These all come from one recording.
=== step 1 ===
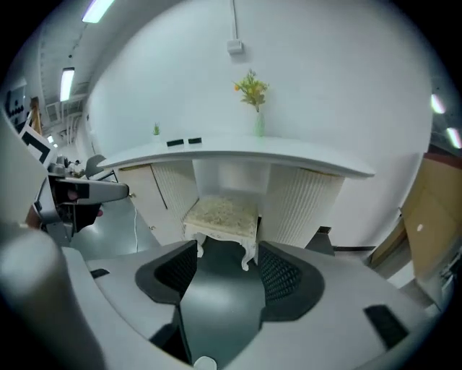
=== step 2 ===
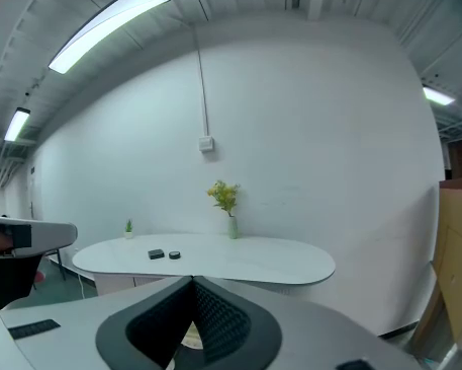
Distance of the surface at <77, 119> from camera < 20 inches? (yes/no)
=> No.
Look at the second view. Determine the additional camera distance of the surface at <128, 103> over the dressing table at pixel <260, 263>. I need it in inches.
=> The gap is 22.2 inches.
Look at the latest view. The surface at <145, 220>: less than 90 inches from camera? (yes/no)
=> Yes.
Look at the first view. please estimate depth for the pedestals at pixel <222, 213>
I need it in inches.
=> Its depth is about 20.4 inches.
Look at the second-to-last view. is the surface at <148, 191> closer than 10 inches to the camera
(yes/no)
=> No.
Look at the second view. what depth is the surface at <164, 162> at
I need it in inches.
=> About 39.7 inches from the camera.
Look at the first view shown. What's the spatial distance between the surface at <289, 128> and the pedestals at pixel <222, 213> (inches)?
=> Close to 24.6 inches.
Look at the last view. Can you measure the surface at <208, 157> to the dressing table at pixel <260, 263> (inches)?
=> 26.7 inches or so.
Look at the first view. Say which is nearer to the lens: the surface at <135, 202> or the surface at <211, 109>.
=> Closer: the surface at <135, 202>
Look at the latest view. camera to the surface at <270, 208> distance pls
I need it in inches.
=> Somewhere near 35.0 inches.
